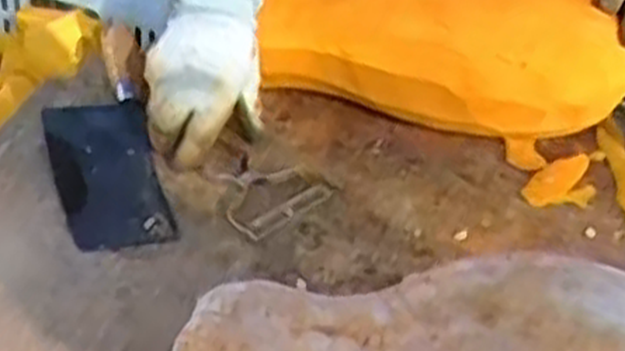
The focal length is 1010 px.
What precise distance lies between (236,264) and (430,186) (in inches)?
6.87

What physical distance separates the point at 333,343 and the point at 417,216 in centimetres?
27.1

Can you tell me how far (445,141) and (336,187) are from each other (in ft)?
0.382

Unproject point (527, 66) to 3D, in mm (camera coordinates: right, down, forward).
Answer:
(157, -80, 745)

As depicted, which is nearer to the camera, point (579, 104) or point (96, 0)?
point (579, 104)

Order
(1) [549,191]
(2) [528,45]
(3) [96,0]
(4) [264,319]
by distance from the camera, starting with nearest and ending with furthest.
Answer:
(4) [264,319]
(2) [528,45]
(1) [549,191]
(3) [96,0]

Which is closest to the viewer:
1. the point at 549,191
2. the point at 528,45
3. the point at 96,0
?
the point at 528,45

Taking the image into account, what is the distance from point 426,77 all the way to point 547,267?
0.992ft

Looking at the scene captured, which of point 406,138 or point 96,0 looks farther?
point 96,0

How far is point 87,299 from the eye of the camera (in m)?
0.668

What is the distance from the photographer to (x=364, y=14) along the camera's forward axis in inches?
31.72

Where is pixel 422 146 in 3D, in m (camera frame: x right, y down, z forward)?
(0.089, -0.023, 0.828)

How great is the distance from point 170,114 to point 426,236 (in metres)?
0.210

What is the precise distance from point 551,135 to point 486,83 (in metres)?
0.078

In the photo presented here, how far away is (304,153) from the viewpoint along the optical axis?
2.688ft

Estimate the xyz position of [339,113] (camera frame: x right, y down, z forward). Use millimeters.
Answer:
(23, -53, 860)

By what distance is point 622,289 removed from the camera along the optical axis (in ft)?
1.698

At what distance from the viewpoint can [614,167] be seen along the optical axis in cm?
83.7

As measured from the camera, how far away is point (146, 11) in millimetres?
1034

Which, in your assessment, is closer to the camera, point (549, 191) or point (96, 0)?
point (549, 191)

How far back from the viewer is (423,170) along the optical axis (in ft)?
2.632

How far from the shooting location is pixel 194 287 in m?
0.692

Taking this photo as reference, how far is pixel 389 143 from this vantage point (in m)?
0.832
